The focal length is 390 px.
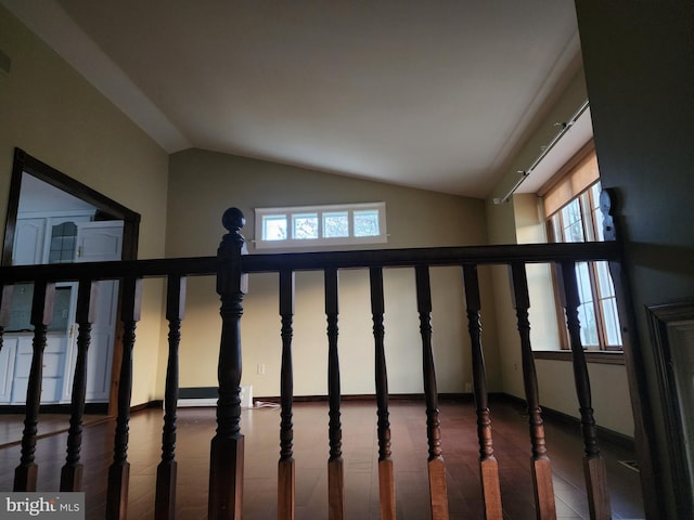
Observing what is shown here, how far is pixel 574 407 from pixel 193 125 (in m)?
4.55

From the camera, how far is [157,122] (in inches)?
174

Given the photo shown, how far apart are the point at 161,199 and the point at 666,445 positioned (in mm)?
5167

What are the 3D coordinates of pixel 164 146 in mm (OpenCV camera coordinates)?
(-2304, -1429, 4941)

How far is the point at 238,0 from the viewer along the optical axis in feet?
8.09

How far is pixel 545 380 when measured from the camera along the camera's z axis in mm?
3447

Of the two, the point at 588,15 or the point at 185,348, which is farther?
the point at 185,348

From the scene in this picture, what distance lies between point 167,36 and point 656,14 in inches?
125

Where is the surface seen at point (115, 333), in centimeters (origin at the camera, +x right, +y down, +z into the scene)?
(-235, 74, 398)

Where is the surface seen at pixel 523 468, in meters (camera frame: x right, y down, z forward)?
(0.84, 1.00, 1.87)

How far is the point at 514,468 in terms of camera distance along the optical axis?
1.88m

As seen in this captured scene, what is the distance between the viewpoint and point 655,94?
0.81m

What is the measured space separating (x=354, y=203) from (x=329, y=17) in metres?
2.55

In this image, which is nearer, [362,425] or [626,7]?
[626,7]

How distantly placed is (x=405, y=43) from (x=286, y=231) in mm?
2816

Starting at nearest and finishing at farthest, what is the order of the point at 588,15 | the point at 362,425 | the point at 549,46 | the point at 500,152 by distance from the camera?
the point at 588,15 → the point at 549,46 → the point at 362,425 → the point at 500,152

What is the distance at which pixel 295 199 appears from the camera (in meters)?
4.92

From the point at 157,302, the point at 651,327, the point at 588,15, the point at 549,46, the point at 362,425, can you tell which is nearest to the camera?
the point at 651,327

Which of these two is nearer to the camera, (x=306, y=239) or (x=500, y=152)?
(x=500, y=152)

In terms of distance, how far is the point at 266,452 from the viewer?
2.31 m

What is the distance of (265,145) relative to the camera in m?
4.55

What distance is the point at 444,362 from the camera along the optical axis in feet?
14.7

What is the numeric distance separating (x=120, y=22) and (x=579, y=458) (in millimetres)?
4124
